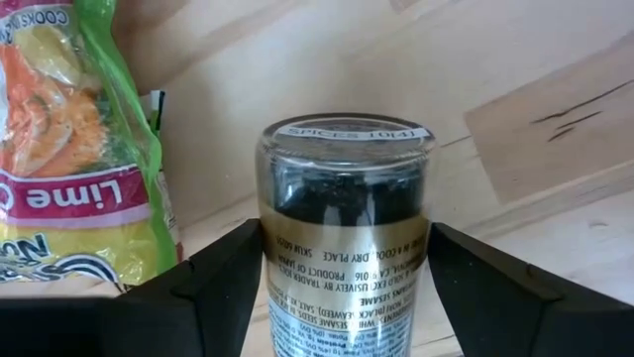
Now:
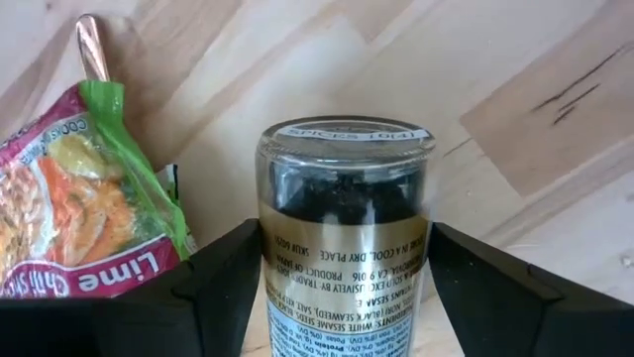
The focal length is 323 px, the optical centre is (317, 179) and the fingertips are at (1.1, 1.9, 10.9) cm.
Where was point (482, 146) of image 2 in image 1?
[478, 146]
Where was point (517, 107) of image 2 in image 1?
[521, 116]
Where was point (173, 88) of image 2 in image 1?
[176, 7]
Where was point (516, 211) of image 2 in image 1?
[493, 215]
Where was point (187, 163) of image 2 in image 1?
[176, 95]
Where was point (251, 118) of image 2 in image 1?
[252, 64]
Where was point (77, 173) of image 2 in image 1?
[47, 73]
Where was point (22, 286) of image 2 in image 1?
out of view
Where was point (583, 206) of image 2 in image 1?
[554, 222]
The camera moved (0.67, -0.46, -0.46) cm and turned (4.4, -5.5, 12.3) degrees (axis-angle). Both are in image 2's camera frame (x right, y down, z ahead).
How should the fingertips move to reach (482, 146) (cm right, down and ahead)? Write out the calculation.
Same point in image 1: (478, 146)
Lens distortion: small
With the camera's turn undone = (478, 146) rotated by (-4.4, 5.5, -12.3) degrees = (508, 131)
Parallax in x = 508 - 482 = 26 px
Pixels from centre = 508 - 317 = 191 px
Depth = (focal length * move right - pixels from centre * move ahead) / parallax = (323 * 0.67 - 191 * (-0.46)) / 26 = (216.41 - (-87.86)) / 26 = 304.27 / 26 = 11.7 cm
Right of the camera = (x - centre x) * depth / focal length = (482 - 317) * 11.7 / 323 = 6.0 cm
Down from the camera = (y - centre y) * depth / focal length = (146 - 179) * 11.7 / 323 = -1.2 cm
Offset = (right, down, depth) - fingertips = (6.0, -1.2, 11.7) - (1.1, 1.9, 10.9) = (4.9, -3.1, 0.8) cm
Between the fingers? no
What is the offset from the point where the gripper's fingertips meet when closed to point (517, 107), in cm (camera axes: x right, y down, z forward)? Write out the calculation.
Same point in image 1: (521, 116)
Lens distortion: small
With the camera's turn undone = (521, 116) rotated by (-4.4, 5.5, -12.3) degrees = (546, 91)
Parallax in x = 546 - 517 = 29 px
Pixels from centre = 546 - 317 = 229 px
Depth = (focal length * move right - pixels from centre * move ahead) / parallax = (323 * 0.67 - 229 * (-0.46)) / 29 = (216.41 - (-105.34)) / 29 = 321.75 / 29 = 11.1 cm
Right of the camera = (x - centre x) * depth / focal length = (517 - 317) * 11.1 / 323 = 6.9 cm
Down from the camera = (y - centre y) * depth / focal length = (107 - 179) * 11.1 / 323 = -2.5 cm
Offset = (right, down, depth) - fingertips = (6.9, -2.5, 11.1) - (1.1, 1.9, 10.9) = (5.8, -4.4, 0.2) cm
Between the fingers? no
